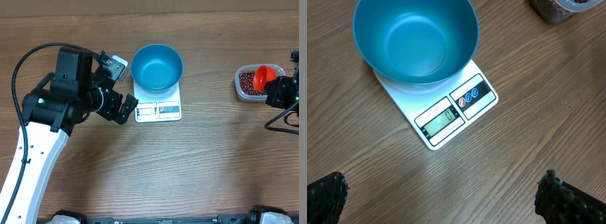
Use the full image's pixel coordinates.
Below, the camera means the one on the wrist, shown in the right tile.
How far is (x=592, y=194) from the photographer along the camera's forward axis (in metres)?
0.374

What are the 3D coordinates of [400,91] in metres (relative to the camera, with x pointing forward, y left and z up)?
(0.319, 0.089, 0.032)

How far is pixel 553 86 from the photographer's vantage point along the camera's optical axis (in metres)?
0.405

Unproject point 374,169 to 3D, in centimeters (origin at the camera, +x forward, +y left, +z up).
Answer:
(31.2, 12.9, -9.1)

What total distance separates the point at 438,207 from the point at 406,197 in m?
0.053

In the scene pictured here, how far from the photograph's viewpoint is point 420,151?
0.331 metres

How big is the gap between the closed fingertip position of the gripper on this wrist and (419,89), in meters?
0.236

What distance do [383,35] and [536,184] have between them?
35.3cm

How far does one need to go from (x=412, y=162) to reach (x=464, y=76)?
0.550ft

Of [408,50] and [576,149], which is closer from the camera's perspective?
[408,50]

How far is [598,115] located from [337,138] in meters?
0.480

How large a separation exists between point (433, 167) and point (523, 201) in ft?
0.535

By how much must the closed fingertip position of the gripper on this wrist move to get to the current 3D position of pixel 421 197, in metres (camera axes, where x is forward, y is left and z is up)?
(0.222, 0.049, -0.101)

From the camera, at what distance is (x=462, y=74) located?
34.8 centimetres

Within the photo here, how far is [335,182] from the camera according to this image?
84 mm

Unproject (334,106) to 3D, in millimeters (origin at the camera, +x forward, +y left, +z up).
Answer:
(319, 199, 9)

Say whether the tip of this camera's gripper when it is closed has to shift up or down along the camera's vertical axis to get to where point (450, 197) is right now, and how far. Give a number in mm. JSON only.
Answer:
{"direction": "down", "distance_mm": 103}

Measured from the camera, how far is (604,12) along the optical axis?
469mm

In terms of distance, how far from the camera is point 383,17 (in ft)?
0.979

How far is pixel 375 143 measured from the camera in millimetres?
320

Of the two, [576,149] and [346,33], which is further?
[576,149]

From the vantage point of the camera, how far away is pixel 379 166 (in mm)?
314

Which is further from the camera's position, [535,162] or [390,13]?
[535,162]

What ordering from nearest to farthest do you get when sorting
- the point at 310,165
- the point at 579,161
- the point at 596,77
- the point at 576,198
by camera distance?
the point at 576,198 < the point at 310,165 < the point at 579,161 < the point at 596,77

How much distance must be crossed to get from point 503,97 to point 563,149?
5.74 inches

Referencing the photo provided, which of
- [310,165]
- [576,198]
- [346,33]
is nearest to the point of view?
[576,198]

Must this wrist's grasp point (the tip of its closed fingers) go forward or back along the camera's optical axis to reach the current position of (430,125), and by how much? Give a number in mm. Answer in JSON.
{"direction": "forward", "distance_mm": 229}
